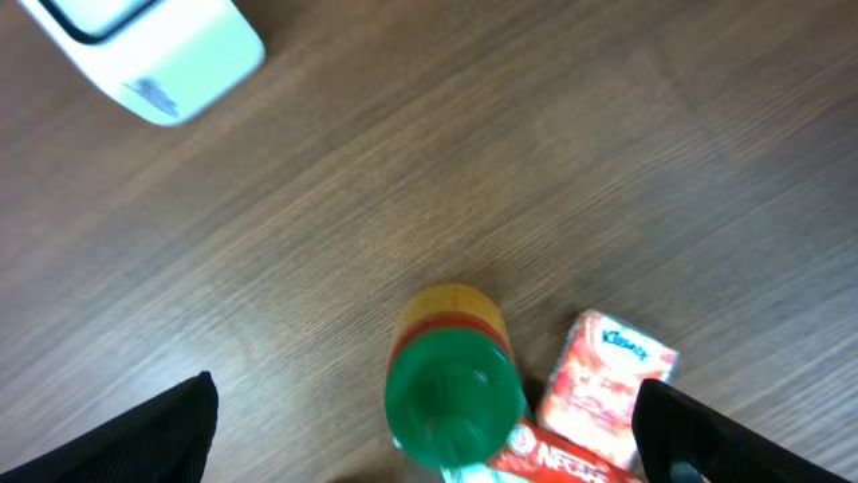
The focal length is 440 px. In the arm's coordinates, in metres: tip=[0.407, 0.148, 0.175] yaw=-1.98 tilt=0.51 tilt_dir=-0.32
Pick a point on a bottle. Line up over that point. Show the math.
Bottle: at (453, 395)
Where the gripper would land: (429, 370)
Error right in the picture ≈ 0.007 m
Error up in the picture ≈ -0.007 m
Picture right, in the arm's axes = (cos(yaw), sin(yaw)) = (cos(-1.98), sin(-1.98)) = (-0.398, -0.917)
Picture up, in the arm's axes = (-sin(yaw), cos(yaw)) = (0.917, -0.398)
Move = error right * picture right + error up * picture up = 0.007 * (-0.398, -0.917) + (-0.007) * (0.917, -0.398) = (-0.009, -0.004) m
Goal = tip + move = (0.407, 0.148) + (-0.009, -0.004) = (0.398, 0.144) m
Distance to move = sqrt((-0.009)^2 + (-0.004)^2) = 0.010 m
Already lined up (within 0.02 m)? 0.010 < 0.02, so yes
